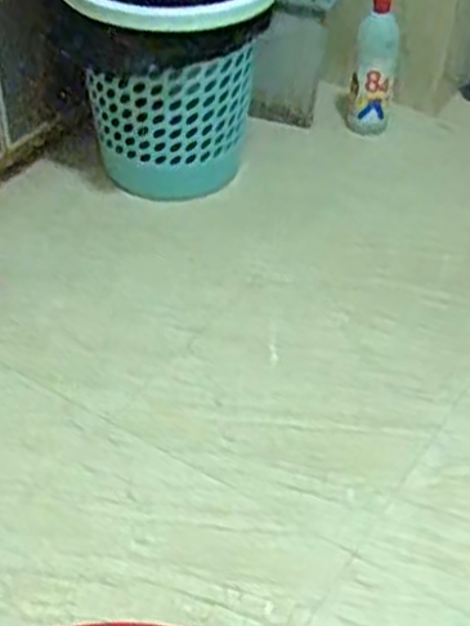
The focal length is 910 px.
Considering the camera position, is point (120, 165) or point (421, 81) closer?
point (120, 165)

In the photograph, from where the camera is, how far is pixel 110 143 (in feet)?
3.89

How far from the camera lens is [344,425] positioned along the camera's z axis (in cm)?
96.1

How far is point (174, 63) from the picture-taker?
1.08m

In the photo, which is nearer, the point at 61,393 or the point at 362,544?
the point at 362,544

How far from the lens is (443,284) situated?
1.12 m

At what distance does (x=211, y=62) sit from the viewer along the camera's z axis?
109.1cm

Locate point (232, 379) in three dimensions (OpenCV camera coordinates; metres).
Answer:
(-0.003, 0.074, 1.005)

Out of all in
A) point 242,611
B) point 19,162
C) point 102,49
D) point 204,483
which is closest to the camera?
point 242,611

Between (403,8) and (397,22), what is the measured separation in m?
0.04

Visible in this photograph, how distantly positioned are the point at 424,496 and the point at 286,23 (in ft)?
2.30

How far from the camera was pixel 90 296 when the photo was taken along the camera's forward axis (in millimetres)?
1090

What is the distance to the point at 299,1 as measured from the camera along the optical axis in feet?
4.14

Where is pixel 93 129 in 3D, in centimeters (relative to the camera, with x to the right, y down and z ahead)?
(-18.1, -23.3, 119.5)

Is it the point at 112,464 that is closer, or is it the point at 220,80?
the point at 112,464

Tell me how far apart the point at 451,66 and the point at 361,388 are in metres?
0.61

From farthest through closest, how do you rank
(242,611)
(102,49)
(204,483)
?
(102,49), (204,483), (242,611)

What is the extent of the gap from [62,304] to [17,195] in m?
0.22

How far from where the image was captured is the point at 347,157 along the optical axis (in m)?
1.33

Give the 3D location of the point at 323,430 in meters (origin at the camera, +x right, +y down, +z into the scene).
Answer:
(0.094, 0.125, 0.956)

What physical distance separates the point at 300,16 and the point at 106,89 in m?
0.30

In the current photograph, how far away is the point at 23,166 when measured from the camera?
1.27 meters

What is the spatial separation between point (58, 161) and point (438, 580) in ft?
2.51
